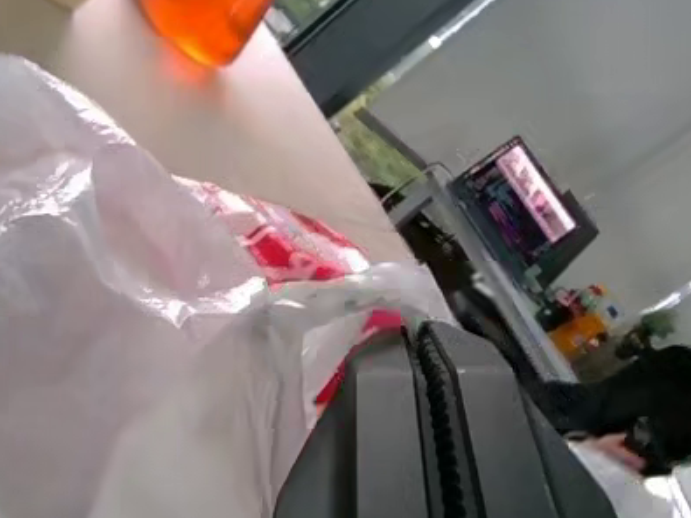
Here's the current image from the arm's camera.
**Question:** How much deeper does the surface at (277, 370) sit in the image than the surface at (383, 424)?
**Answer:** About 0.042 meters

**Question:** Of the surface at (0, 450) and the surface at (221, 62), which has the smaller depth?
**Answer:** The surface at (0, 450)

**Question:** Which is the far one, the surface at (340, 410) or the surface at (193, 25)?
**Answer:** The surface at (193, 25)

